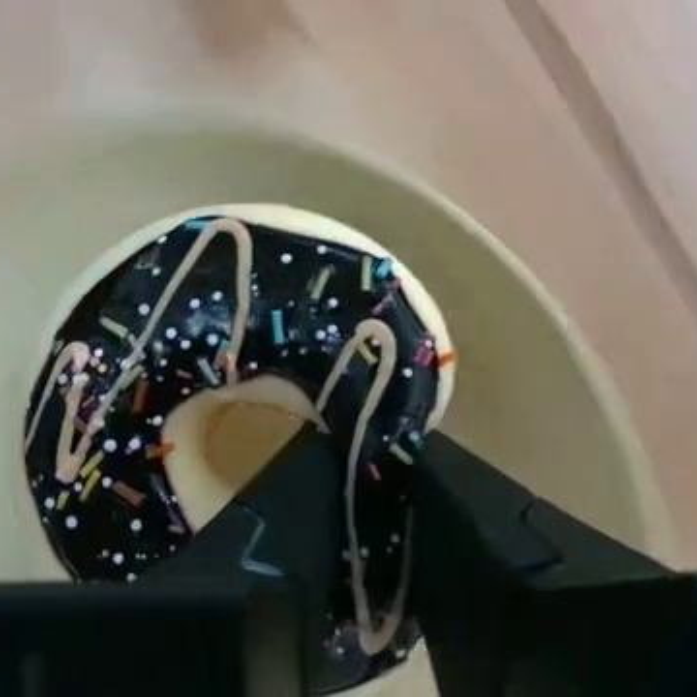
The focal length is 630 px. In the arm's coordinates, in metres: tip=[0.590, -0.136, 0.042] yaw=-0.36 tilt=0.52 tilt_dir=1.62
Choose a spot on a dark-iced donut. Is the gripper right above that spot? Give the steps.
Dark-iced donut: pixel (233, 419)
Spot straight below the gripper: (376, 450)
Offset right in the picture: about -0.022 m
Offset up in the picture: about 0.005 m
Picture right, in the arm's axes = (cos(yaw), sin(yaw)) = (cos(-0.36), sin(-0.36)) = (0.936, -0.352)
Picture up, in the arm's axes = (-sin(yaw), cos(yaw)) = (0.352, 0.936)
Move = offset right * picture right + offset up * picture up = -0.022 * (0.936, -0.352) + 0.005 * (0.352, 0.936) = (-0.019, 0.012) m
Target = tip + move = (0.590, -0.136) + (-0.019, 0.012) = (0.571, -0.124) m
Distance to move = sqrt((-0.019)^2 + 0.012^2) = 0.022 m
Lined up (within 0.02 m)? 0.022 >= 0.02, so no
